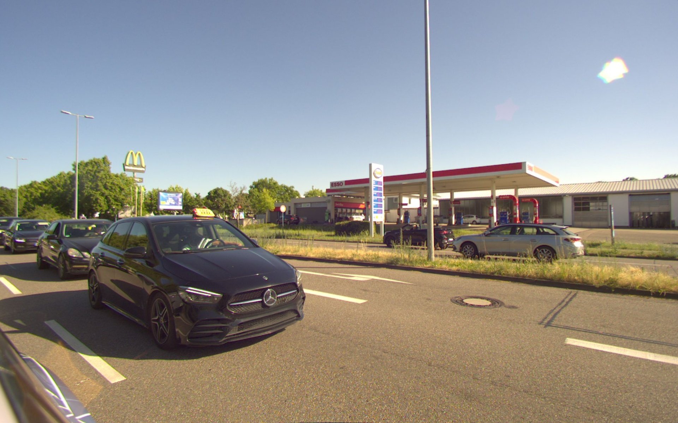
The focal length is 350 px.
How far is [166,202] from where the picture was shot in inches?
2124

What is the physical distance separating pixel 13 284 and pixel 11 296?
5.93 feet

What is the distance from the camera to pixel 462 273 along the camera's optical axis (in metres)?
8.53

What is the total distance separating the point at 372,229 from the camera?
31.0 metres

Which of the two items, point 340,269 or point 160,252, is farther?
point 340,269

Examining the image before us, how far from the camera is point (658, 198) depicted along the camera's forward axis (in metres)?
42.6

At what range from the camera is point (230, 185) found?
4610cm

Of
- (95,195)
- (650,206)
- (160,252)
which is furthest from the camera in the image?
(95,195)

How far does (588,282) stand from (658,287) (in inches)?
40.6

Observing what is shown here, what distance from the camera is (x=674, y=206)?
41388mm

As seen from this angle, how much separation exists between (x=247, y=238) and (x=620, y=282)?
23.1 ft

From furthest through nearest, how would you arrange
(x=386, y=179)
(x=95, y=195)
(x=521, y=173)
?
1. (x=95, y=195)
2. (x=386, y=179)
3. (x=521, y=173)

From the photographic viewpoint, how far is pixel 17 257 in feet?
47.4

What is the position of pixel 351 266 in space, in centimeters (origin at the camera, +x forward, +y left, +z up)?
(1036, -53, -161)

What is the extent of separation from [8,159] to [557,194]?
255 feet

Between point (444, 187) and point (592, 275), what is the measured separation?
37.8m

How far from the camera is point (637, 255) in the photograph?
52.6 feet

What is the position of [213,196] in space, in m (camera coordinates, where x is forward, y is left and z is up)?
(71.76, 24.60, 2.83)

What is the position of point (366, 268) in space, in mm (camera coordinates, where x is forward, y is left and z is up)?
(9919, -905, -1599)

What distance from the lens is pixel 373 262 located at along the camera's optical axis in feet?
34.0

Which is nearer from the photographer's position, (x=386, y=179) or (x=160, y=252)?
(x=160, y=252)

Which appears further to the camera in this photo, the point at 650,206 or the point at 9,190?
the point at 9,190

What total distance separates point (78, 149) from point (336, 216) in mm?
35074
